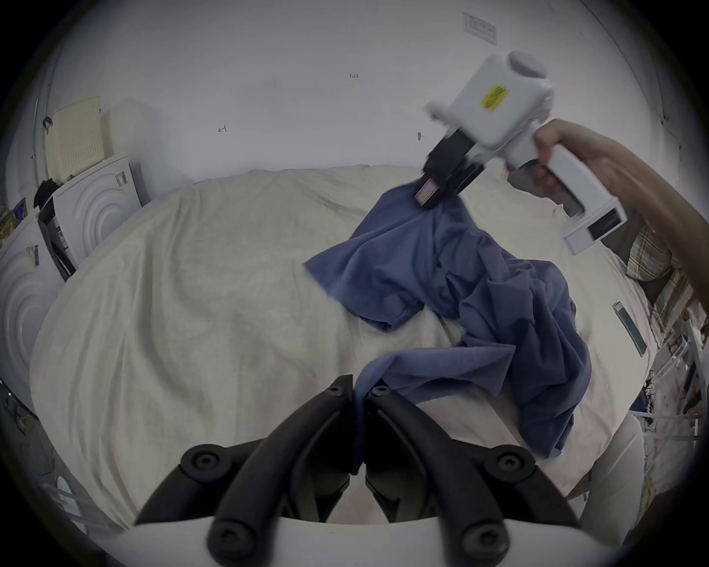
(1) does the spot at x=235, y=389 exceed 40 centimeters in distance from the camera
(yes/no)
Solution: No
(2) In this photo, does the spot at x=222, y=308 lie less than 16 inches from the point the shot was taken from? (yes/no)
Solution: Yes
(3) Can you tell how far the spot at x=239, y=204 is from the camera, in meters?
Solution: 0.48
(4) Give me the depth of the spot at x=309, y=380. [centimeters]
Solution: 17
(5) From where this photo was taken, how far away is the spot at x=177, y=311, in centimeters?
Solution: 21
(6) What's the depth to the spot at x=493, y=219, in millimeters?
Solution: 463
